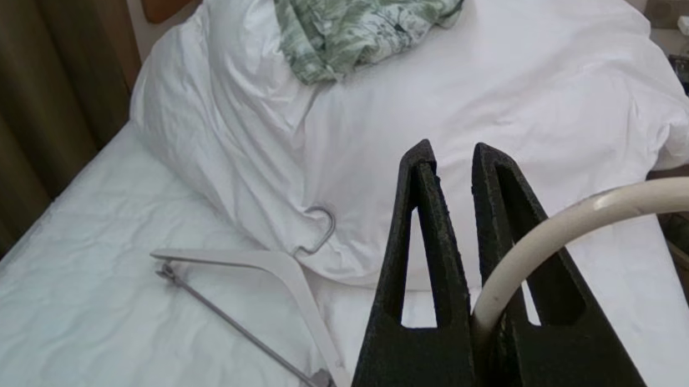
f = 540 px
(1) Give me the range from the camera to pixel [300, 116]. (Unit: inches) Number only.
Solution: 34.7
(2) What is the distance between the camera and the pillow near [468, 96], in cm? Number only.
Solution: 84.1
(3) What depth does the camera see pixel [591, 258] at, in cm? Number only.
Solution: 91.8
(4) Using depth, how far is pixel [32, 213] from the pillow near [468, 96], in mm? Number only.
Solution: 1419
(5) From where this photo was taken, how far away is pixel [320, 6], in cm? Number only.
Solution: 85.7
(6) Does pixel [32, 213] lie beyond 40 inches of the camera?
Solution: yes
